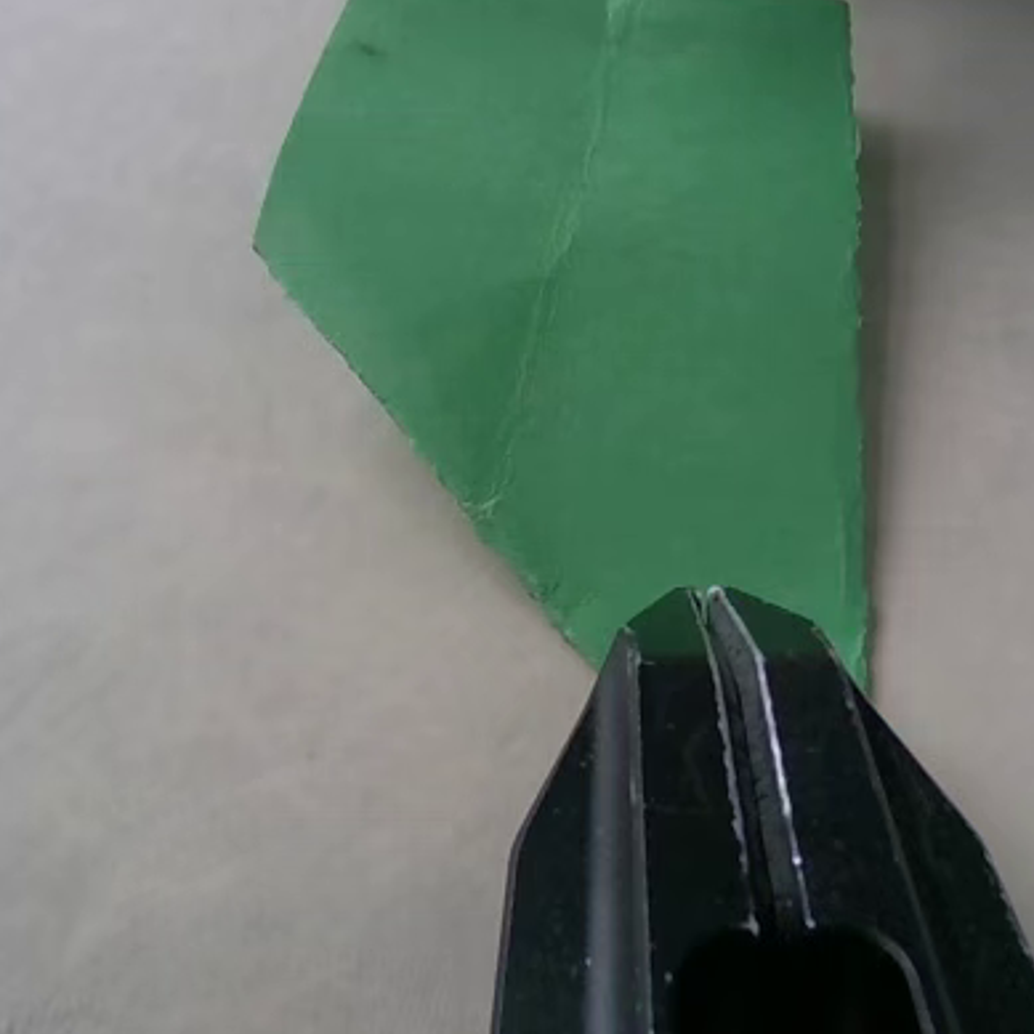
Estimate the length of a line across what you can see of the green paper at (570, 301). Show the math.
Real size ≈ 6.7 cm
Edge pixels: (303, 308), (853, 294)
Size in the image = √((853 - 303)² + (308 - 294)²) = 550 px
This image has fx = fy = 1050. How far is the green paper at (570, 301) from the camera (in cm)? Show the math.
Depth = focal length · real size / size in the image = 1050 · 6.7 / 550 = 12.8 cm
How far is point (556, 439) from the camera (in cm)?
11.4
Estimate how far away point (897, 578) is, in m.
0.110
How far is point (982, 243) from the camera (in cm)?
15.0
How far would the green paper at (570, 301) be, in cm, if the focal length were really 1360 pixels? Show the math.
Depth = focal length · real size / size in the image = 1360 · 6.7 / 550 = 16.6 cm
